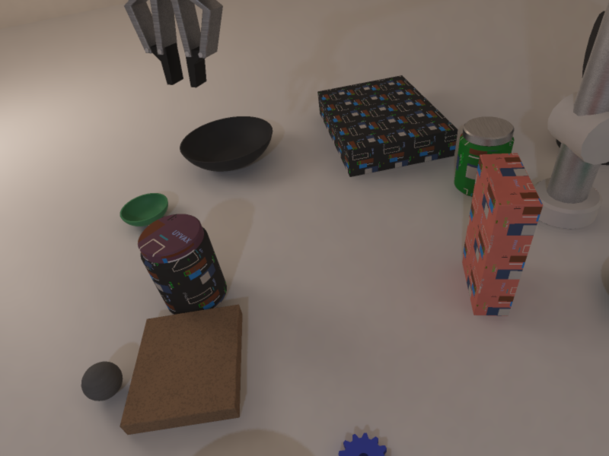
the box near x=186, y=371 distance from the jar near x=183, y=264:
4.8 inches.
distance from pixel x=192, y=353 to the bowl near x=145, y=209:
14.5 inches.
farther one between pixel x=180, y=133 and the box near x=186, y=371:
Pixel x=180, y=133.
